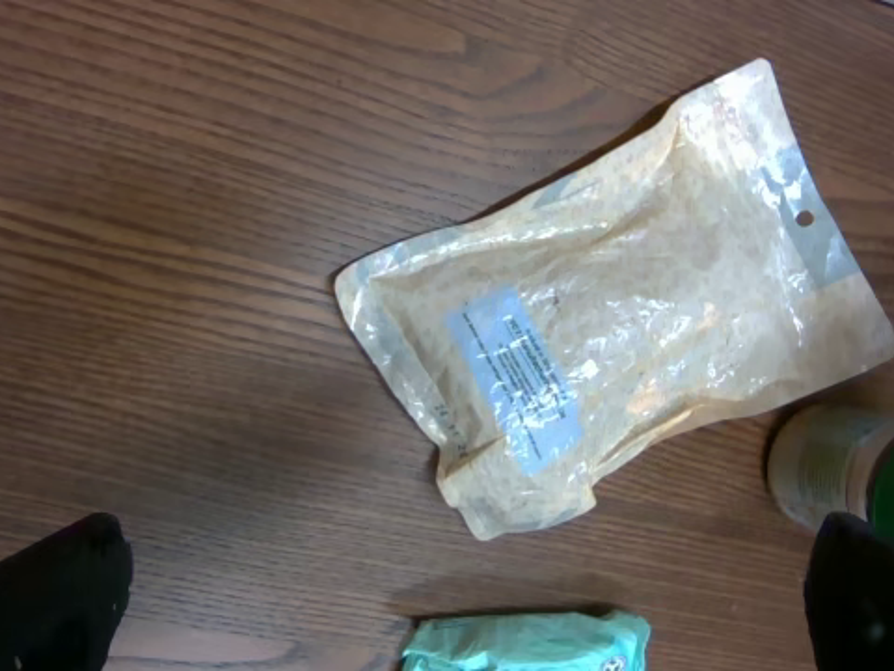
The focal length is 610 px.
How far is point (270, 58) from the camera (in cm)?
25.4
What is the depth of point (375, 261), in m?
0.27
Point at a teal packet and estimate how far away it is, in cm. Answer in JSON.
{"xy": [567, 642], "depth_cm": 27.6}
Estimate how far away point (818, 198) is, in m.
0.29
